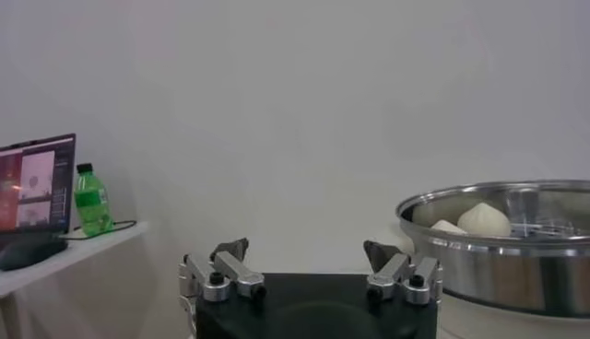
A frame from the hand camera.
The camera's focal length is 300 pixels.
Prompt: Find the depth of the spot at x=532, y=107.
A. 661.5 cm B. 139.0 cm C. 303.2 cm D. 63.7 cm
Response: D

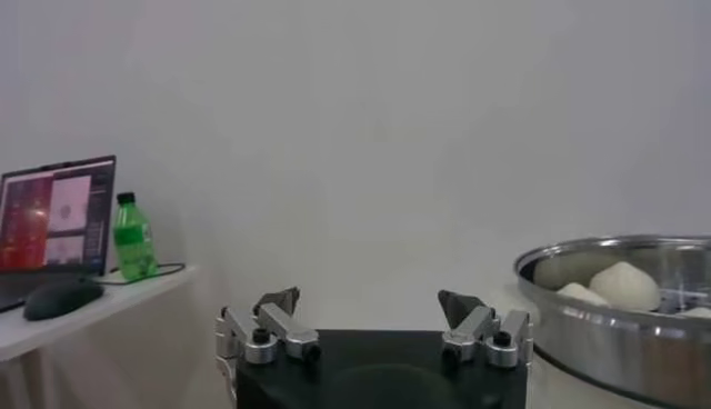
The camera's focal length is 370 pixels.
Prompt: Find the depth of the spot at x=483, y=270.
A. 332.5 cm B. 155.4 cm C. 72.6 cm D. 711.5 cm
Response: C

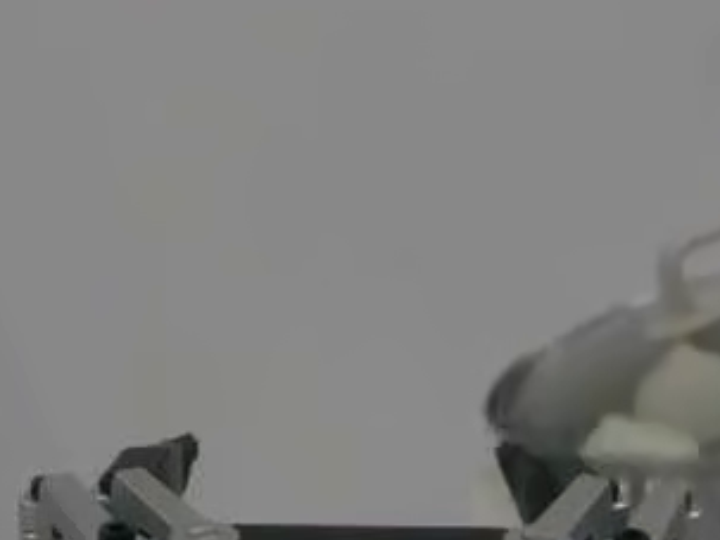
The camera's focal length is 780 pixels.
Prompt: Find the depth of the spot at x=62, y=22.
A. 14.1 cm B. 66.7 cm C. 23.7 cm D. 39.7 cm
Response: B

